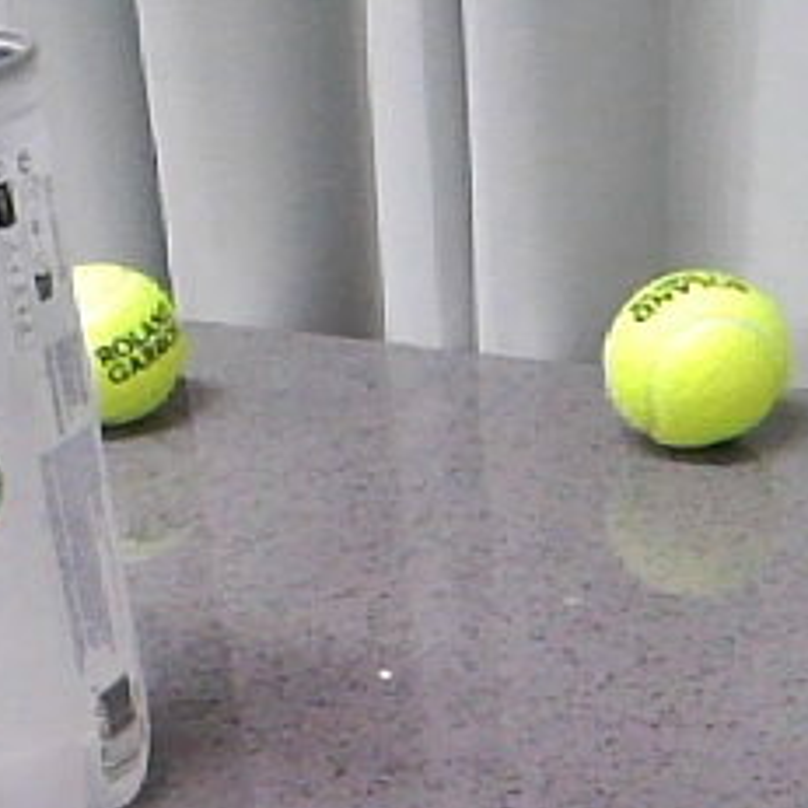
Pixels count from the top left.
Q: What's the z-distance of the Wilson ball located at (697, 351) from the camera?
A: Around 637mm.
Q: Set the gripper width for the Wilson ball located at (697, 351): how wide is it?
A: Around 68mm.
